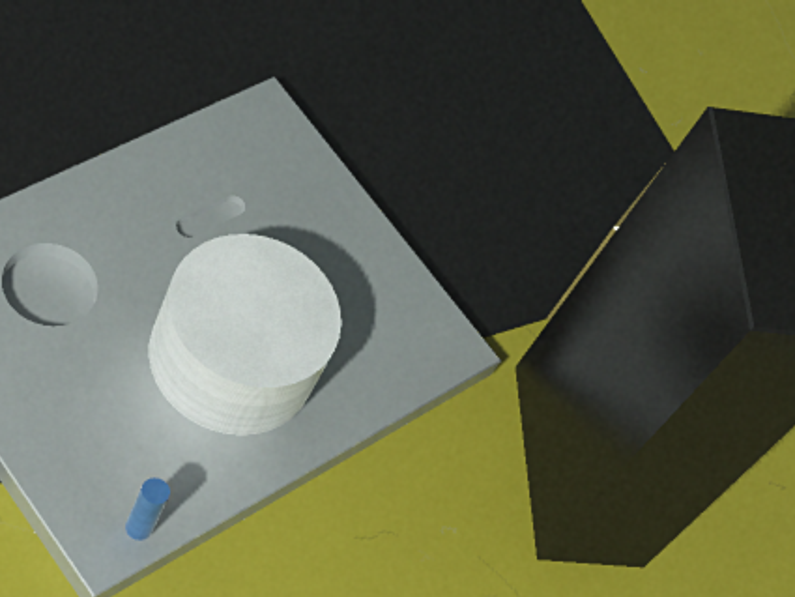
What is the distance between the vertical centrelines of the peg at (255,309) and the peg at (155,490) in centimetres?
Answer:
6.4
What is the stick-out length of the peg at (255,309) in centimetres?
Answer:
3.0
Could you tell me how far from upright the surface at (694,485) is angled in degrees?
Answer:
0
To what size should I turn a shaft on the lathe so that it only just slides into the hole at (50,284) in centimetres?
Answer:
2.9
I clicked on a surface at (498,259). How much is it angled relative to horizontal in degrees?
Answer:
0
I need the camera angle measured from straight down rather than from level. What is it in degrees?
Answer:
36
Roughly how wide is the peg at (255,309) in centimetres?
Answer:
5.1
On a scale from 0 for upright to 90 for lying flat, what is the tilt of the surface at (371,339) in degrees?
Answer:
90
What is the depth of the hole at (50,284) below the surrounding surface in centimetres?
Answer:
0.7
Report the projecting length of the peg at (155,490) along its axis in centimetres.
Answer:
2.4
